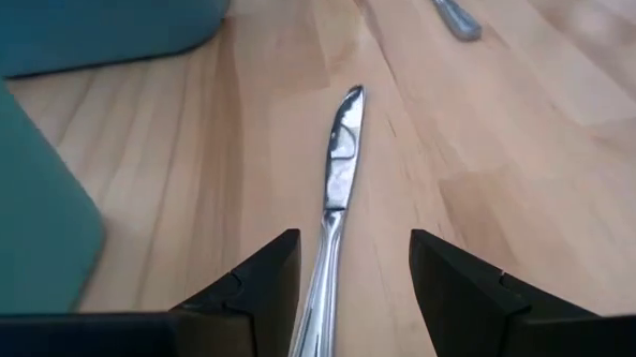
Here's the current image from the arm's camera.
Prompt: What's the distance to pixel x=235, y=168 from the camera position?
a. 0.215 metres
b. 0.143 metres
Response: a.

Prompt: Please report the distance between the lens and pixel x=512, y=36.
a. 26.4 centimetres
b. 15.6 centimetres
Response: a.

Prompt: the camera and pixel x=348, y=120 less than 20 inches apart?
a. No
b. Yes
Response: b.

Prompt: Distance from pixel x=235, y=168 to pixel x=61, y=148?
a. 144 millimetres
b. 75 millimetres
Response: a.

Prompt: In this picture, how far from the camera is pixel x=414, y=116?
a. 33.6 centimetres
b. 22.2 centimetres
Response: b.

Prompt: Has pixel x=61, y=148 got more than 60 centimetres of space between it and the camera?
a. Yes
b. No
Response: b.

